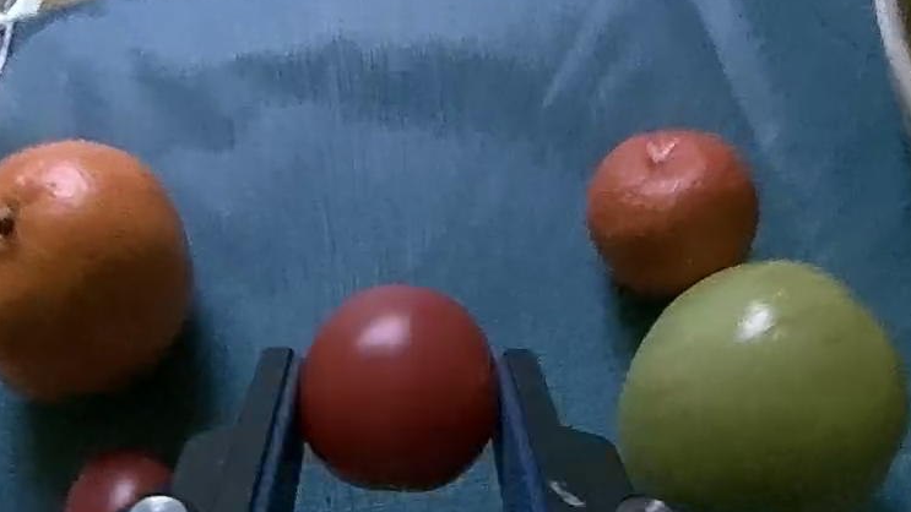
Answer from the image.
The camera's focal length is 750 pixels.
To close the gap between the green apple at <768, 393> and the red tomato at <400, 382> by moving only the green apple, which way should the arm slide it in the image, right or left?

Left

To move the red tomato at <400, 382> onto the spot of the green apple by the shortest path, which way does it go in the image, right or left?

Right

